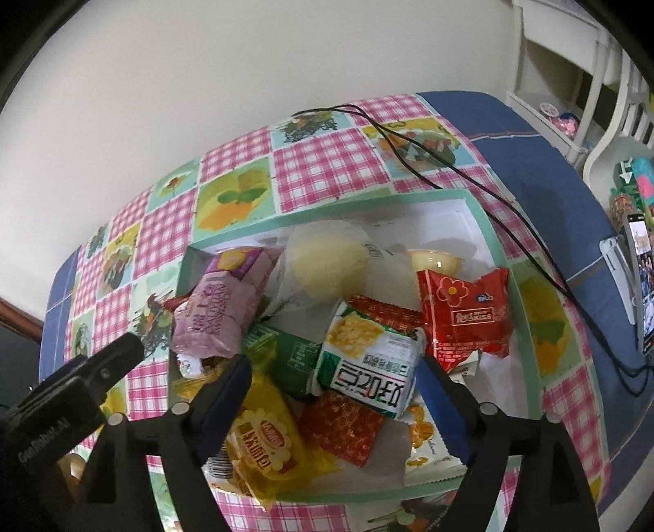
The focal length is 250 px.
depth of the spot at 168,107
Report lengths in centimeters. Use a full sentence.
The z-distance from the camera to the spot at 168,107 is 26.6 centimeters.
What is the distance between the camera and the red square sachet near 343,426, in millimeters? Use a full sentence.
From where the picture was taken, the red square sachet near 343,426 is about 159 millimeters away.
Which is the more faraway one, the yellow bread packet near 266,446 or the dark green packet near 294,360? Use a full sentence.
Between the dark green packet near 294,360 and the yellow bread packet near 266,446, the one that lies farther from the camera is the dark green packet.
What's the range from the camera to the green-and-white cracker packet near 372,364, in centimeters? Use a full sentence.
From where the picture was taken, the green-and-white cracker packet near 372,364 is about 14.7 centimeters away.
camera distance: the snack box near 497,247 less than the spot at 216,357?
no
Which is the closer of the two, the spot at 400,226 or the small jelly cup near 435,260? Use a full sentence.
For the spot at 400,226 versus the small jelly cup near 435,260, closer to the camera is the small jelly cup near 435,260.
